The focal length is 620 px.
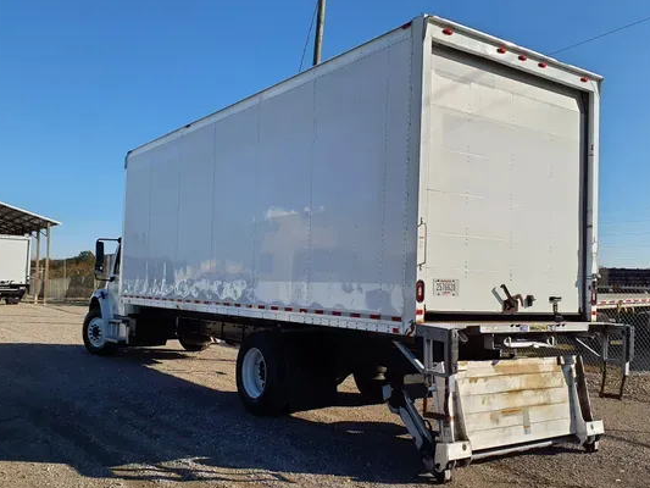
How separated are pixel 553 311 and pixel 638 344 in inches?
374

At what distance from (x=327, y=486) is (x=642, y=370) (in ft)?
29.1

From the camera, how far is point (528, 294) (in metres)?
6.20

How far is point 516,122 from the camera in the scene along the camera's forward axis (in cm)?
619

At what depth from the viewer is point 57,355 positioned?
12.7 meters

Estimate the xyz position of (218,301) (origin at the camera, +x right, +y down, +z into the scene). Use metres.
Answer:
(-1.45, 0.79, 8.48)

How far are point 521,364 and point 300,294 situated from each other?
2417 mm

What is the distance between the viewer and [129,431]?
6651 millimetres

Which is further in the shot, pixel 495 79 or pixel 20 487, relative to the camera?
pixel 495 79

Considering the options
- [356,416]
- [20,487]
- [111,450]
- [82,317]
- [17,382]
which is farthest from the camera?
[82,317]

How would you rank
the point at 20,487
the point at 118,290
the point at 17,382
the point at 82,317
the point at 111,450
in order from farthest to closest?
the point at 82,317 > the point at 118,290 > the point at 17,382 > the point at 111,450 > the point at 20,487

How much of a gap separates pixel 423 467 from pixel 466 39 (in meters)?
3.92

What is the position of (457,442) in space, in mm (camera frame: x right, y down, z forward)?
(1095, 1632, 5070)

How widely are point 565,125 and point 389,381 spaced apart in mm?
3357

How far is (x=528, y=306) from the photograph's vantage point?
6.17 metres

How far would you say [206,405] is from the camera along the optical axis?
26.4 feet

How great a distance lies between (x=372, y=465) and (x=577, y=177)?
374 cm

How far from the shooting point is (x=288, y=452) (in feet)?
19.6

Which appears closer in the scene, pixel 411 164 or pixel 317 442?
pixel 411 164

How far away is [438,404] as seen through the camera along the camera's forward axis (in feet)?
16.7

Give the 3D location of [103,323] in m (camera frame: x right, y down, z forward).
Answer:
(-4.49, 1.62, 12.58)

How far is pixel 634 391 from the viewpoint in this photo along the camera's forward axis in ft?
31.4

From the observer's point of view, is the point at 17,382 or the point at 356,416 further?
the point at 17,382
